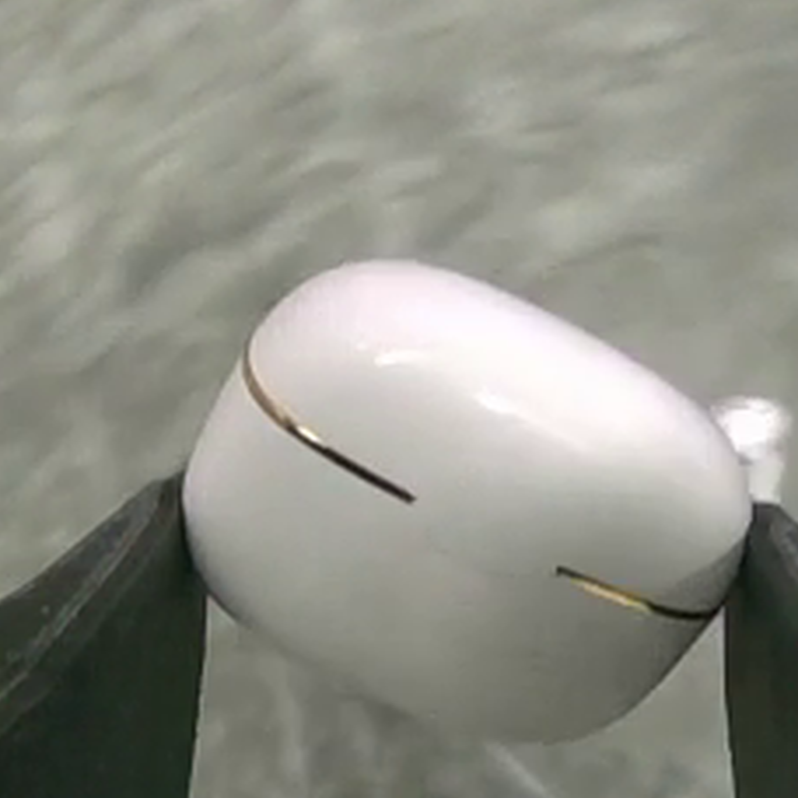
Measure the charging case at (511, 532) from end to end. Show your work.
True size ≈ 5.2 cm
Edge pixels: (231, 379), (698, 634)
Size in pixels = √((698 - 231)² + (634 - 379)²) = 532 px
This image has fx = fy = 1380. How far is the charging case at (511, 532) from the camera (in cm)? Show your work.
Depth = focal length · true size / size in pixels = 1380 · 5.2 / 532 = 13.5 cm
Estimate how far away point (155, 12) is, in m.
0.33
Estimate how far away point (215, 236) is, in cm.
31.1
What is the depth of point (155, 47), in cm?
32.2
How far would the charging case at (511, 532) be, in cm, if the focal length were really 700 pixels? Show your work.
Depth = focal length · true size / size in pixels = 700 · 5.2 / 532 = 6.8 cm
